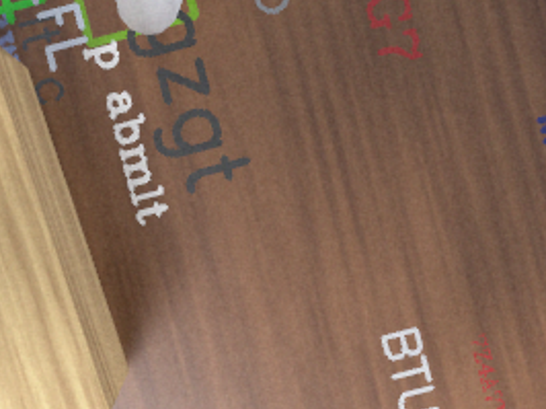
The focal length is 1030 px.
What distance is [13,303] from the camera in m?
0.17

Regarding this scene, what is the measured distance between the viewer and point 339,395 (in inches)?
8.66

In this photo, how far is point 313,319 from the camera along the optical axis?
0.721 feet

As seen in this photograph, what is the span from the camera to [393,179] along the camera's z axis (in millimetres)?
221
